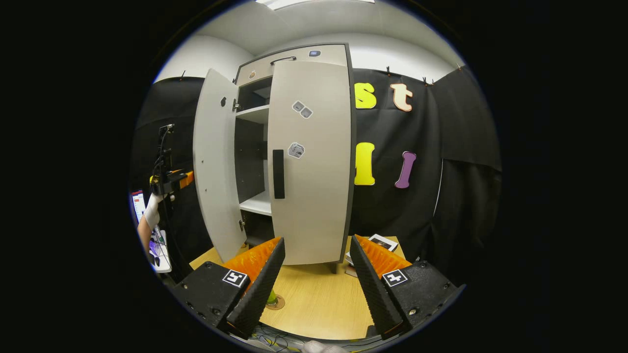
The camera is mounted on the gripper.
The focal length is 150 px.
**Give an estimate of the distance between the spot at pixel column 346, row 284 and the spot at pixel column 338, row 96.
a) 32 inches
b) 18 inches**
a)

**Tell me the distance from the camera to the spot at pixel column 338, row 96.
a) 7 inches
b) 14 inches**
b)

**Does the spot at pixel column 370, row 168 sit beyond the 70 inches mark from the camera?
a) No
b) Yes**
a)

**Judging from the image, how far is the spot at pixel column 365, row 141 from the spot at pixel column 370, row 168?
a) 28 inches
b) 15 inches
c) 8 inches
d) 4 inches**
c)

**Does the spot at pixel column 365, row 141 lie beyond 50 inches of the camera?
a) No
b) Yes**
a)

